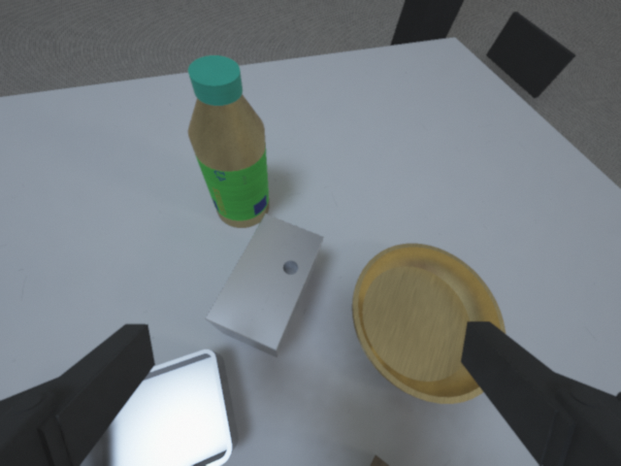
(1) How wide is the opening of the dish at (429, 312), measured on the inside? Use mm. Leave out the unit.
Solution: 120
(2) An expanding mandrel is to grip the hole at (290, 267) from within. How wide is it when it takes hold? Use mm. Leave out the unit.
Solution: 11
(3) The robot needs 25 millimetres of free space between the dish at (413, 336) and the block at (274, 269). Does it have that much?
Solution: Yep
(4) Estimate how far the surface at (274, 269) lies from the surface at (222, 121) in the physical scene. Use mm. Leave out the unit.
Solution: 103
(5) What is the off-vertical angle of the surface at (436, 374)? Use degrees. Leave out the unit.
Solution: 90
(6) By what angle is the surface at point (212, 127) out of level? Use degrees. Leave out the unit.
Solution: 63
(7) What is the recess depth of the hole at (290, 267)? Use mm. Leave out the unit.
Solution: 14
